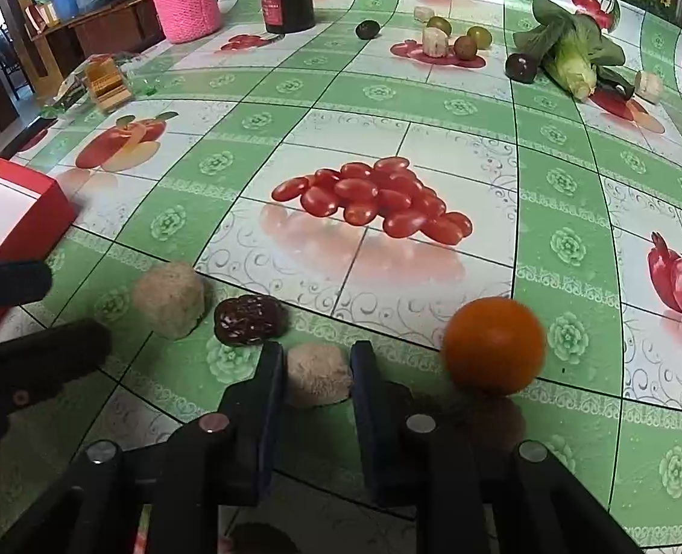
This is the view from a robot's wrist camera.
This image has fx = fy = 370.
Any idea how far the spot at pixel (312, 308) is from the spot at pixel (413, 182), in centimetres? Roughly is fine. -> 8
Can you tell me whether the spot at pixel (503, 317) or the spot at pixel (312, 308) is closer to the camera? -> spot at pixel (503, 317)
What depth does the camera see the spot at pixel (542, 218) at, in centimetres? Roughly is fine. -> 16
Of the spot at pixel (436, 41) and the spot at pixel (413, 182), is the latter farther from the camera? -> No
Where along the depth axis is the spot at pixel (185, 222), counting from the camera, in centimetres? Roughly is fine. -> 17
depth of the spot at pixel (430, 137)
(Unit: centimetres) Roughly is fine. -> 20
